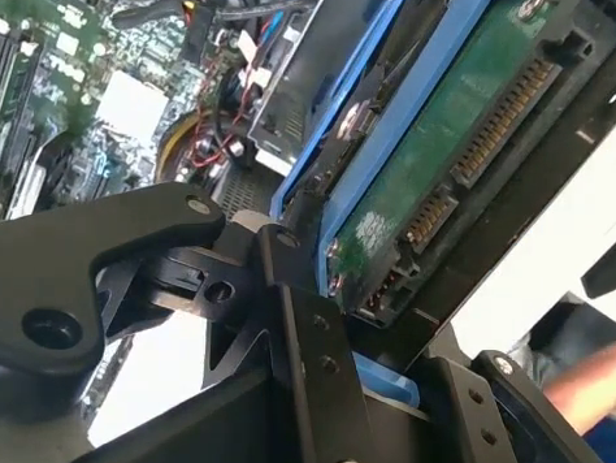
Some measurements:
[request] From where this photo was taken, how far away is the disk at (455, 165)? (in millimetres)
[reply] approx. 95 millimetres
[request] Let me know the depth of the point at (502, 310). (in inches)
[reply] approx. 21.4 inches
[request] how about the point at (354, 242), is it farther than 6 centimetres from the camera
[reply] yes
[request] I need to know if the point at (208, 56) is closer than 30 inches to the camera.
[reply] yes
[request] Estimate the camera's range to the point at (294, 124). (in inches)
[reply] approx. 12.4 inches
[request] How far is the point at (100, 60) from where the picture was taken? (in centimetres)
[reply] approx. 40.6 centimetres
